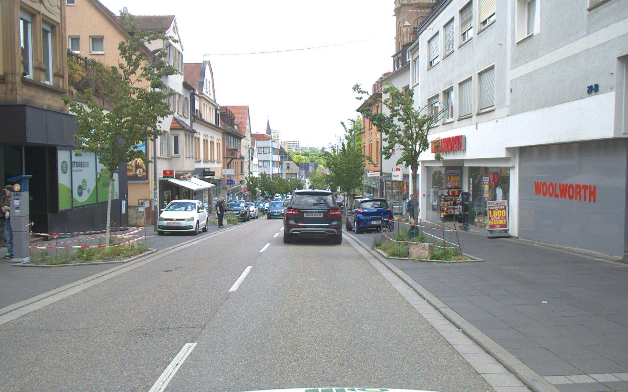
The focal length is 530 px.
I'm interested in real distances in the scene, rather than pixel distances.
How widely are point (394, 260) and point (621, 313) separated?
610 centimetres

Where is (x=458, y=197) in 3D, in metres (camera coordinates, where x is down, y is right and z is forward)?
(0.22, 6.63, 25.16)

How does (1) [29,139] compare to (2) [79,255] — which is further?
(1) [29,139]

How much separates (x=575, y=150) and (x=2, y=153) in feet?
51.3

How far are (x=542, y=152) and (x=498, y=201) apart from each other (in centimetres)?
260

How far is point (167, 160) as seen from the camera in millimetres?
34282

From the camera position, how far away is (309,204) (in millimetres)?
16395

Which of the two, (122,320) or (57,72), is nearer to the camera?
(122,320)

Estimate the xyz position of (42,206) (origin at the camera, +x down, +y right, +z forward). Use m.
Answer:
(0.45, -9.33, 17.80)

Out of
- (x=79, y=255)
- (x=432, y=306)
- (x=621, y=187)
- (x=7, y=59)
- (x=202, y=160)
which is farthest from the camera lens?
(x=202, y=160)

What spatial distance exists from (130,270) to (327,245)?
262 inches

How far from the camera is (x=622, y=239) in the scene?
11.5m

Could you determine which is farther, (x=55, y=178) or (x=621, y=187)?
(x=55, y=178)

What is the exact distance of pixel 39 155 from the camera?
58.5 feet

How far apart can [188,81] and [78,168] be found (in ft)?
94.8

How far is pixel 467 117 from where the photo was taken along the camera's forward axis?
68.8 ft

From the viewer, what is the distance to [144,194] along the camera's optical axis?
106ft

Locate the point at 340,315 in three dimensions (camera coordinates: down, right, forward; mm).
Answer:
(1526, 283, 6876)

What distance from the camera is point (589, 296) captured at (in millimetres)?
7667

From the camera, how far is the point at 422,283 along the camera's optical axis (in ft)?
30.0

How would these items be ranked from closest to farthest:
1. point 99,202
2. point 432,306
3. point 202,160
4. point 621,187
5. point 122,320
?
1. point 122,320
2. point 432,306
3. point 621,187
4. point 99,202
5. point 202,160

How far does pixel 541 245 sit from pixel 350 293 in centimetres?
797

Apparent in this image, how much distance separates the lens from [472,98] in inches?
811
